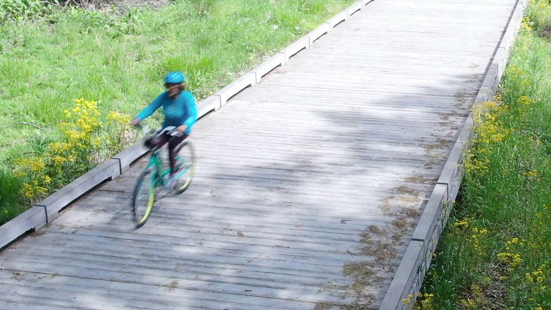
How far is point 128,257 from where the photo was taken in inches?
300

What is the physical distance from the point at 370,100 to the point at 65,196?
4.83 m

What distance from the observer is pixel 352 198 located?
8.55 meters

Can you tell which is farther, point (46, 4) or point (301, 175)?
point (46, 4)

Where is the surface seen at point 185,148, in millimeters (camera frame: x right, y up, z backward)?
(-1077, 94, -10024)

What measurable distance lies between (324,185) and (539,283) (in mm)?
2775

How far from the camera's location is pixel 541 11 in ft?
59.4

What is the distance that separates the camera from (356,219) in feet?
26.4

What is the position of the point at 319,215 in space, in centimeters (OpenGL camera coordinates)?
(46, -61, -821)

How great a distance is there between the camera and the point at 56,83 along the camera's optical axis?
13.9 metres

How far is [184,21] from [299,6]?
8.81ft

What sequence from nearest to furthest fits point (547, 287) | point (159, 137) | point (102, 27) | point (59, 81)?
point (547, 287), point (159, 137), point (59, 81), point (102, 27)

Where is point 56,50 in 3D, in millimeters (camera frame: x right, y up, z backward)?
(-4115, 2022, -15863)

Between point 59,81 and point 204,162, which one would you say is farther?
point 59,81

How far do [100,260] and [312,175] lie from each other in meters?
2.63

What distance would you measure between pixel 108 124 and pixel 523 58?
24.5 ft

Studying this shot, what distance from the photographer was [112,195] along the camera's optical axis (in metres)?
8.97

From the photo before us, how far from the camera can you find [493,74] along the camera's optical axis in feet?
40.3

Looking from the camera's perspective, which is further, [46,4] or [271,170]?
[46,4]

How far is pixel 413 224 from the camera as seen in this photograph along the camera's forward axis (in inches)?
310

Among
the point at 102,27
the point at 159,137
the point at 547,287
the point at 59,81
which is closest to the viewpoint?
the point at 547,287

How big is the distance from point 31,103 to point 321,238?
21.9 ft

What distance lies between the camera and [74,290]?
7.10 m
